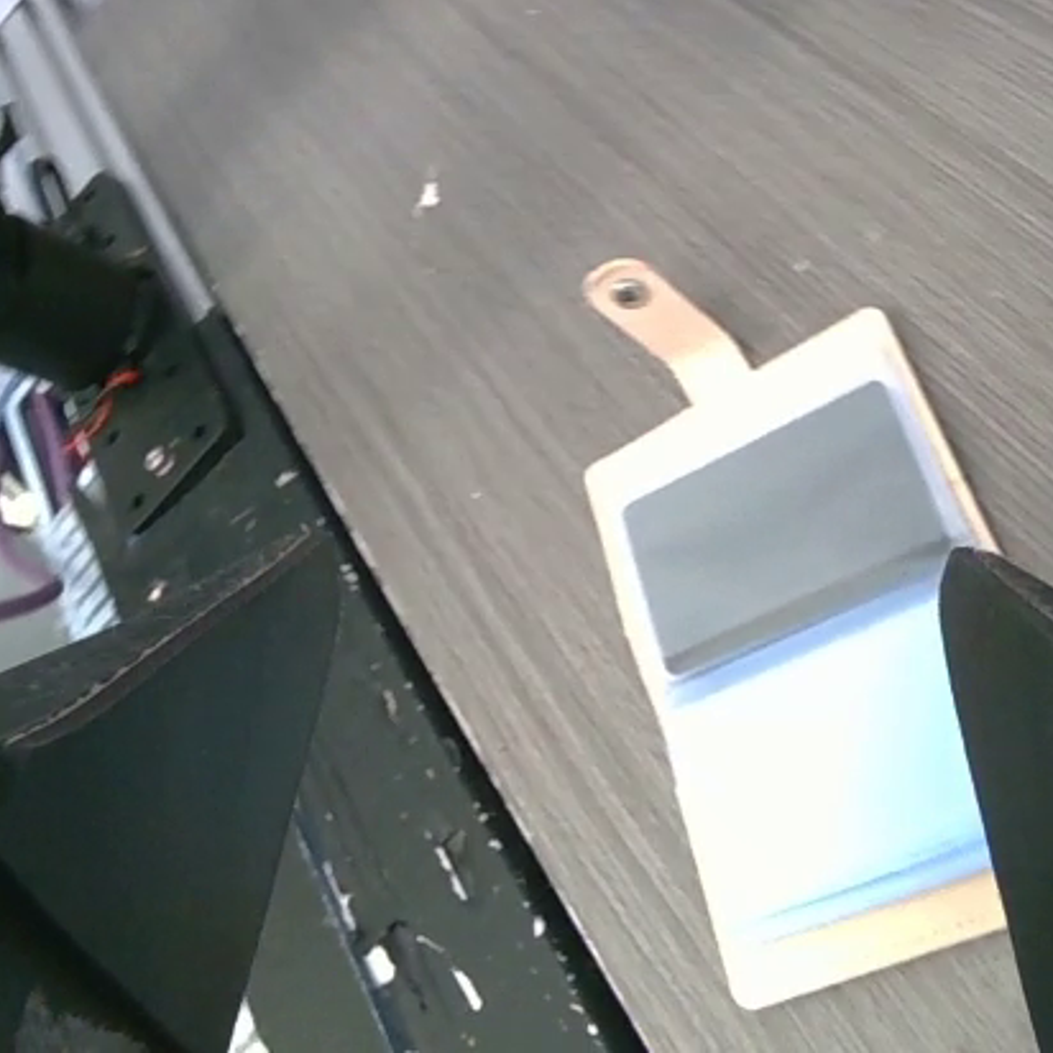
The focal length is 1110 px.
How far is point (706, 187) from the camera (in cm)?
36.0
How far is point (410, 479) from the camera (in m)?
0.388
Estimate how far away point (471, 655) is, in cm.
35.1
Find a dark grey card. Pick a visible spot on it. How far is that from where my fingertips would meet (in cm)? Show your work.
Where the fingertips would meet: pixel (627, 569), depth ~ 14.9 cm
Dark grey card: pixel (783, 535), depth ~ 29.8 cm
Ahead = object depth - fingertip depth = 29.8 - 14.9 = 14.9 cm
Right of the fingertips ~ 3.9 cm
Down from the fingertips ~ 0.8 cm
Distance = sqrt(ahead**2 + right**2 + down**2) = sqrt(14.9**2 + 3.9**2 + 0.8**2) = 15.4 cm
